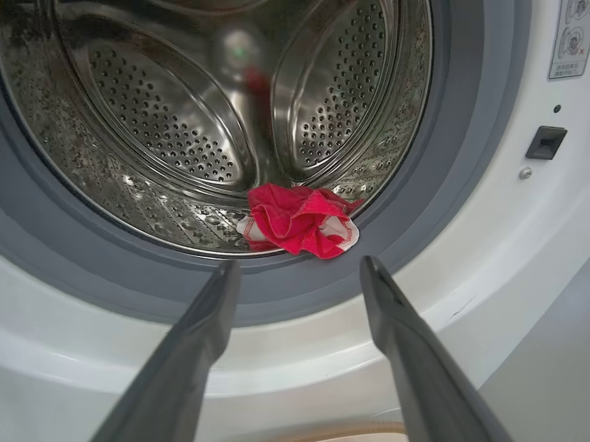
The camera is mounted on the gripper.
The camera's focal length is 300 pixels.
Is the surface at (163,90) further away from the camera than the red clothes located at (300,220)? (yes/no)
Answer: Yes
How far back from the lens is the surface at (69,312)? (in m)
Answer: The depth is 0.201 m.
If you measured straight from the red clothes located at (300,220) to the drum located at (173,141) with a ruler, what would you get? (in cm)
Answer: Estimated: 28.4 cm.
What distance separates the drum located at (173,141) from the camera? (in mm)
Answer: I'd estimate 438 mm.
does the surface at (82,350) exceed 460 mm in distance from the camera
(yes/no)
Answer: No
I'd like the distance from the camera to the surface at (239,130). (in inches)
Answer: The depth is 17.9 in.
